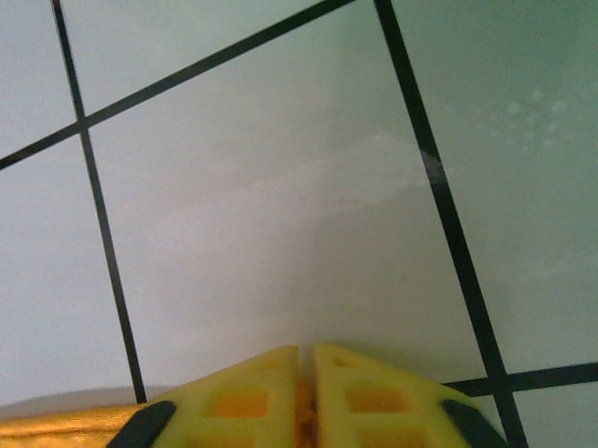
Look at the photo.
- Tell me how far into the scene the spot at pixel (345, 293) sits, measured from the camera. Use inches.
- 3.7in
- Tell me how far into the scene the spot at pixel (84, 145) sits, measured from the camera. Use inches.
- 4.8in
- Tell me how far into the scene the spot at pixel (19, 312) sits, measured from the camera. Use inches.
- 5.1in
